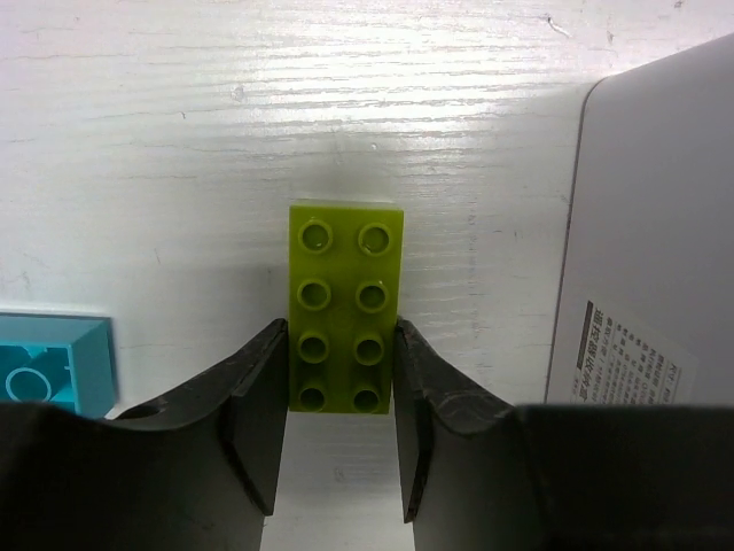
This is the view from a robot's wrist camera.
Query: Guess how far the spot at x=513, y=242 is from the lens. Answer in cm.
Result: 14.5cm.
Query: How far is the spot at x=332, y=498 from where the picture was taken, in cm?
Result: 17.0cm.
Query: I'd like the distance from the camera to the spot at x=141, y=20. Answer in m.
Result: 0.126m.
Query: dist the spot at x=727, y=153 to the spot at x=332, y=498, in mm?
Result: 158mm.
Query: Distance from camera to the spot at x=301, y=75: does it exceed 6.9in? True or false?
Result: False.
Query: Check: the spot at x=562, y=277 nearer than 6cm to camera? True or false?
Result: False.
